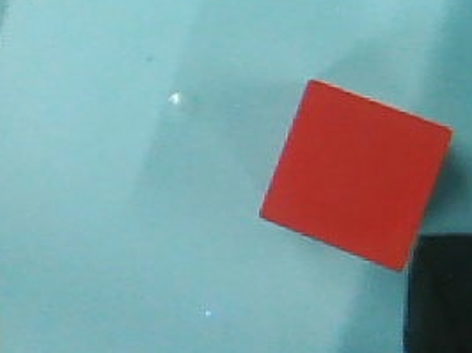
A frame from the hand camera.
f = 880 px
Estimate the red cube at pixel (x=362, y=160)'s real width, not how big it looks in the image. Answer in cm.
Roughly 3.6 centimeters.

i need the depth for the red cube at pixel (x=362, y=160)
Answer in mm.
Roughly 210 millimeters.

